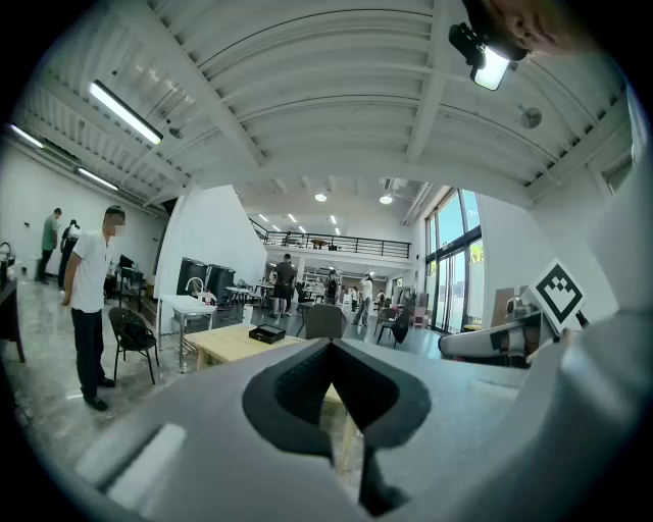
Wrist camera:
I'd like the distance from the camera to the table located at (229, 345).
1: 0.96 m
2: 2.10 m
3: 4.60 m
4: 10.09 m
1: 0.96 m
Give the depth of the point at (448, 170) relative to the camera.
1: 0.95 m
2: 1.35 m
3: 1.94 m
2: 1.35 m
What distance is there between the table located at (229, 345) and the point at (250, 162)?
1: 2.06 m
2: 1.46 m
1: 2.06 m
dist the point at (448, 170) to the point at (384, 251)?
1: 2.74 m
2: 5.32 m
2: 5.32 m
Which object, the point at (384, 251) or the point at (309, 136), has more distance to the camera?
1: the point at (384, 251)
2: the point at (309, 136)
1: the point at (384, 251)
